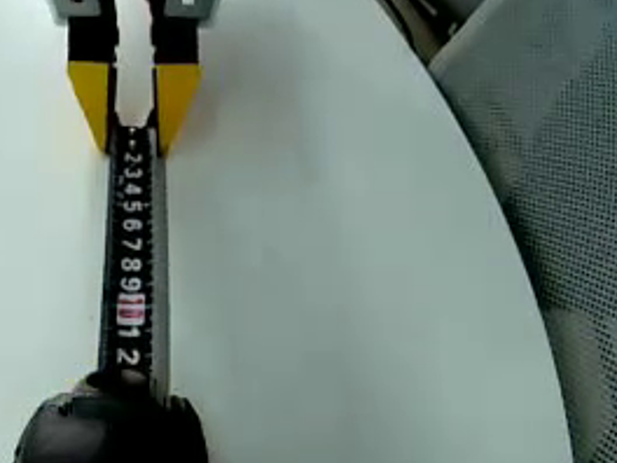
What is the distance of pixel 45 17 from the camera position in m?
0.297

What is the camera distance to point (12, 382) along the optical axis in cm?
15.3

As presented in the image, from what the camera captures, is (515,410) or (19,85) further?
(19,85)

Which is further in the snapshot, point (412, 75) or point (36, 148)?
point (412, 75)

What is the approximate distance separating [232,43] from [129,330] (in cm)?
22.9

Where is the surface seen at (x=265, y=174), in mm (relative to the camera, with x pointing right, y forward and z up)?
(-21, 250, 29)

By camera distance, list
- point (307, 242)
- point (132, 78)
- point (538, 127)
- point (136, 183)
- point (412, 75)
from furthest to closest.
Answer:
point (412, 75), point (538, 127), point (132, 78), point (307, 242), point (136, 183)

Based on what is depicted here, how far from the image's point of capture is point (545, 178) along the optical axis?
31.4cm

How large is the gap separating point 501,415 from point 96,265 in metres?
0.195

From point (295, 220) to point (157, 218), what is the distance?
0.218 feet

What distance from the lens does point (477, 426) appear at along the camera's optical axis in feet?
0.661

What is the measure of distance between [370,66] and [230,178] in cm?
16.3

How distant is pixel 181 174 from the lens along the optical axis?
9.24 inches

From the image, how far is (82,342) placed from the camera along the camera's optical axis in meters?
0.171

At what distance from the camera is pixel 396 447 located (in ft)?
0.608

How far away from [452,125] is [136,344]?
0.258 meters

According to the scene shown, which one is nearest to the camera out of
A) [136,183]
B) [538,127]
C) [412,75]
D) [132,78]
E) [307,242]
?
[136,183]

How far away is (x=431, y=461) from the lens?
18.6 centimetres

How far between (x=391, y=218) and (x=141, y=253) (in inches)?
5.16

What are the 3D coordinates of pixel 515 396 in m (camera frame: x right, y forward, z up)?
(0.106, 0.217, -0.073)

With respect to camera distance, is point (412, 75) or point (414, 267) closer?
point (414, 267)

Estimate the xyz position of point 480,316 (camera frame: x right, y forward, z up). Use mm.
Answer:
(89, 236, -39)

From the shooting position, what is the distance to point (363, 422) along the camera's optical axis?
18.8 cm
